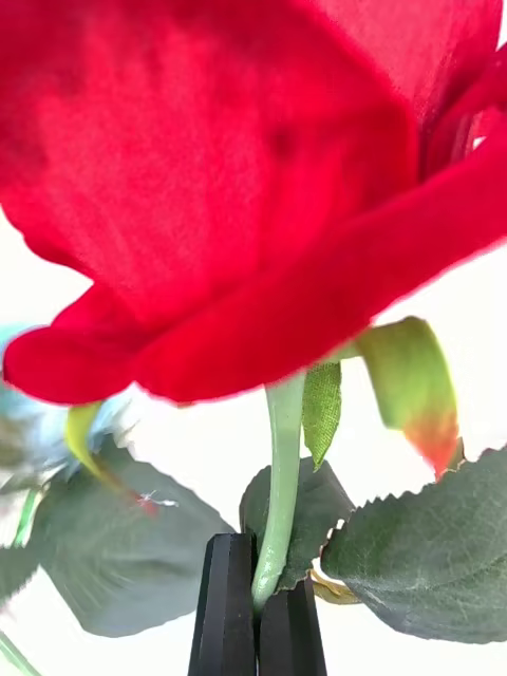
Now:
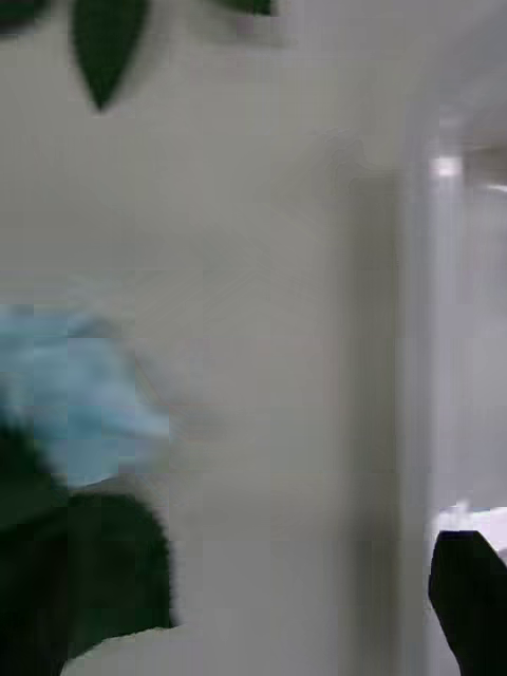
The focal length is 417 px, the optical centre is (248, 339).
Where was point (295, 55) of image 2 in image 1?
out of view
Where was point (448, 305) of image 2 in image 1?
out of view
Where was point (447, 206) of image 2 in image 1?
out of view
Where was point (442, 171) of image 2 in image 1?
out of view
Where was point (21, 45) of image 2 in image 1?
out of view
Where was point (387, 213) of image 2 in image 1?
out of view
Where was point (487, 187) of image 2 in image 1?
out of view
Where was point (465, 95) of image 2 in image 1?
out of view
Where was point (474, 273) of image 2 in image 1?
out of view
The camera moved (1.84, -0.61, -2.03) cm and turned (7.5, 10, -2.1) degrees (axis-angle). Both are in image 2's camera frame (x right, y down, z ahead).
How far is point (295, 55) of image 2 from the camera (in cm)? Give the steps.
Match in image 1: out of view, so can't triangulate
Depth ~ 18.4 cm
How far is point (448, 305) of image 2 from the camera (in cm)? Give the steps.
Match in image 1: out of view, so can't triangulate
Depth ~ 20.2 cm
